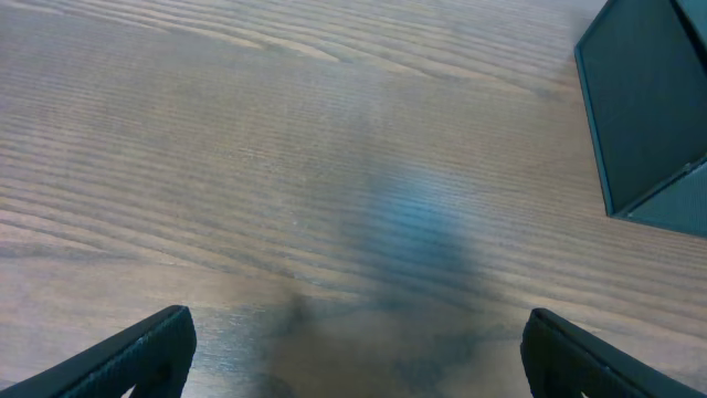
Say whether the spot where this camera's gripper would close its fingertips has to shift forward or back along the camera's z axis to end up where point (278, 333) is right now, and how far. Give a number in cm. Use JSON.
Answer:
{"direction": "forward", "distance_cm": 8.1}

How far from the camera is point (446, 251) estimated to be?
0.683ft

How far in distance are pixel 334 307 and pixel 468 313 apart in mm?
72

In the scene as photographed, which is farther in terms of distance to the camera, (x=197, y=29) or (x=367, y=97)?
(x=197, y=29)

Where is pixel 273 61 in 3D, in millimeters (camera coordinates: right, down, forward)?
(-64, -107, 276)

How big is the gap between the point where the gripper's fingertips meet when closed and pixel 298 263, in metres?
0.105

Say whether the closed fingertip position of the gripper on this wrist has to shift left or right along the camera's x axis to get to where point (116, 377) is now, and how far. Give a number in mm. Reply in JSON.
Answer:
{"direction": "left", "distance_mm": 44}

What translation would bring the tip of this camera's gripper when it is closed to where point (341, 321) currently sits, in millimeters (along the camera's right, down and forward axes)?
(-6, 28, 87)

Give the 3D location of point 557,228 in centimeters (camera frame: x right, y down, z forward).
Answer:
(12.6, 1.8, 22.4)

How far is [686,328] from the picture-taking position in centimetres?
19.8

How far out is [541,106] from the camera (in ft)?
0.915

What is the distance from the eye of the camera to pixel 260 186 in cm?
21.8

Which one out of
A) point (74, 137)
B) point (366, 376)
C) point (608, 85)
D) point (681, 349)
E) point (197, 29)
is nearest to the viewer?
point (366, 376)

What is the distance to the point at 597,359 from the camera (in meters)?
0.067

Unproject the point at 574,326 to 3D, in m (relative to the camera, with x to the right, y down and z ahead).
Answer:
(0.050, 0.029, 0.081)

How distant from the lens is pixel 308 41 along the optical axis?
29.2 cm

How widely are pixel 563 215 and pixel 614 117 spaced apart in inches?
3.21

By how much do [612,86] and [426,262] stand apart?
7.55 inches

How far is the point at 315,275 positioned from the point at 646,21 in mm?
265

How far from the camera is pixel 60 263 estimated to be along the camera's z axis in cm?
18.3

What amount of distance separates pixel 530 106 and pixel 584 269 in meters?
0.132

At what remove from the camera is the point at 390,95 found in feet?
0.884

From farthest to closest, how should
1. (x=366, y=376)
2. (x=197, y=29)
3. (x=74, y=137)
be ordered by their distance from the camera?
(x=197, y=29)
(x=74, y=137)
(x=366, y=376)

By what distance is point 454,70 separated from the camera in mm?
292

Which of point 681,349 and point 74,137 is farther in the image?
point 74,137

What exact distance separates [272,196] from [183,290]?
70mm

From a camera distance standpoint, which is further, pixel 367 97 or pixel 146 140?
pixel 367 97
